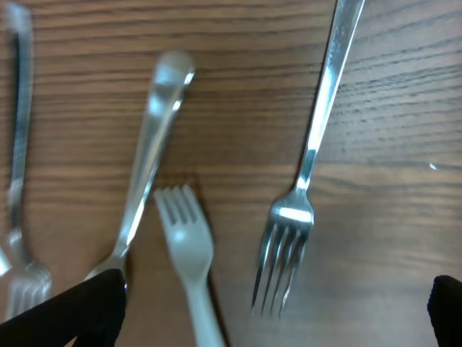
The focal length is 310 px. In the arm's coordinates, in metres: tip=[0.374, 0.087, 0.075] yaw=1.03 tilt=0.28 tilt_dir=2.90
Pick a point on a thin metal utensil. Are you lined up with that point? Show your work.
Thin metal utensil: at (292, 213)
Where the gripper would land: (289, 209)
Error right in the picture ≈ 0.002 m
Error up in the picture ≈ -0.003 m
Picture right, in the arm's axes = (cos(yaw), sin(yaw)) = (cos(1.03), sin(1.03)) = (0.515, 0.857)
Picture up, in the arm's axes = (-sin(yaw), cos(yaw)) = (-0.857, 0.515)
Move = error right × picture right + error up × picture up = 0.002 × (0.515, 0.857) + (-0.003) × (-0.857, 0.515) = (0.004, 0.000) m
Goal = tip + move = (0.374, 0.087) + (0.004, 0.000) = (0.378, 0.087) m
Distance to move = √(0.004² + 0.000²) = 0.004 m
Lined up (within 0.02 m)? 0.004 < 0.02, so yes
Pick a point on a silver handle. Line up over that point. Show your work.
Silver handle: at (334, 59)
Where the gripper would land: (289, 209)
Error right in the picture ≈ 0.021 m
Error up in the picture ≈ 0.079 m
Picture right, in the arm's axes = (cos(yaw), sin(yaw)) = (cos(1.03), sin(1.03)) = (0.515, 0.857)
Picture up, in the arm's axes = (-sin(yaw), cos(yaw)) = (-0.857, 0.515)
Move = error right × picture right + error up × picture up = 0.021 × (0.515, 0.857) + 0.079 × (-0.857, 0.515) = (-0.057, 0.059) m
Goal = tip + move = (0.374, 0.087) + (-0.057, 0.059) = (0.317, 0.146) m
Distance to move = √((-0.057)² + 0.059²) = 0.082 m
Lined up to begin with (within 0.02 m)? 0.082 ≥ 0.02, so no
